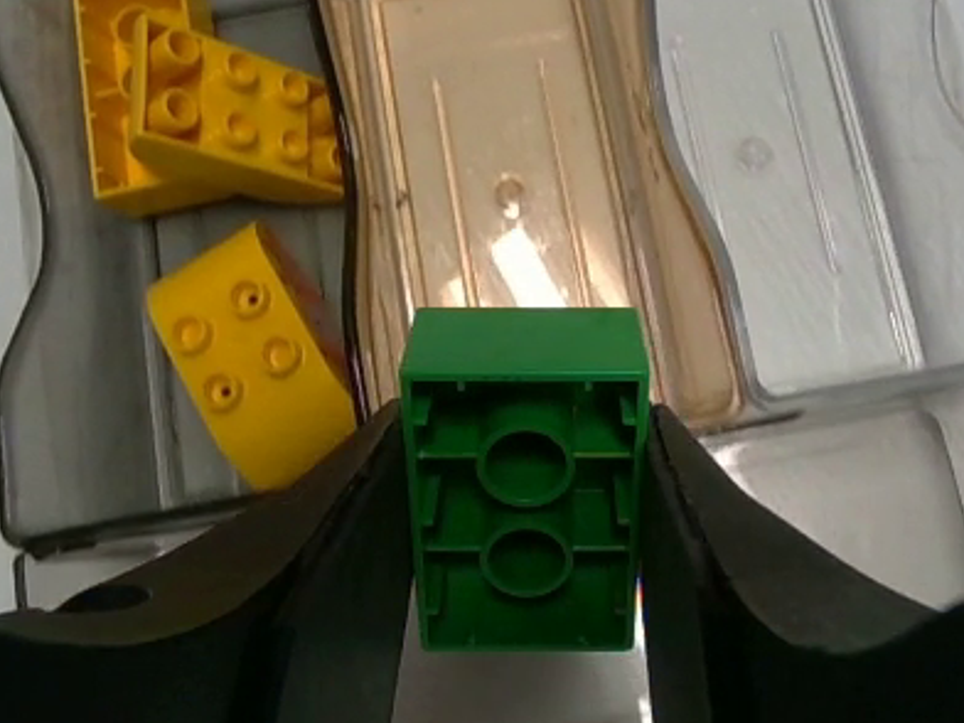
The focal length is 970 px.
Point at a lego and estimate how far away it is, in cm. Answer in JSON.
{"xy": [525, 399], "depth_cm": 13.6}
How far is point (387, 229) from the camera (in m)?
0.278
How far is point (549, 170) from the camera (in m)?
0.283
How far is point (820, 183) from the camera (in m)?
0.286
